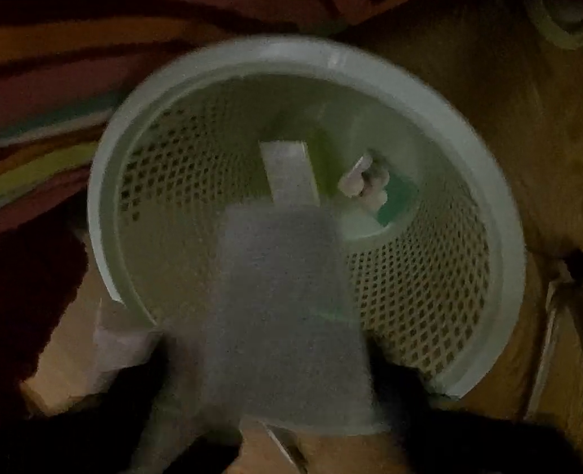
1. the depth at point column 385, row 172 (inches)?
13.1 in.
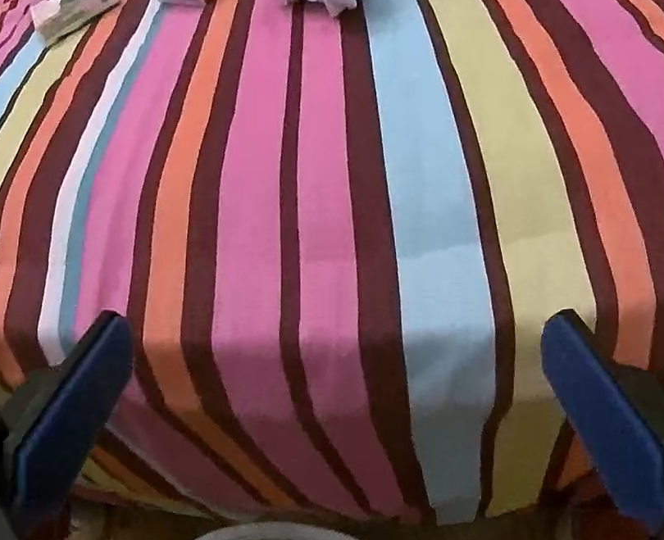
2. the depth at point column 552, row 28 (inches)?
8.7 in.
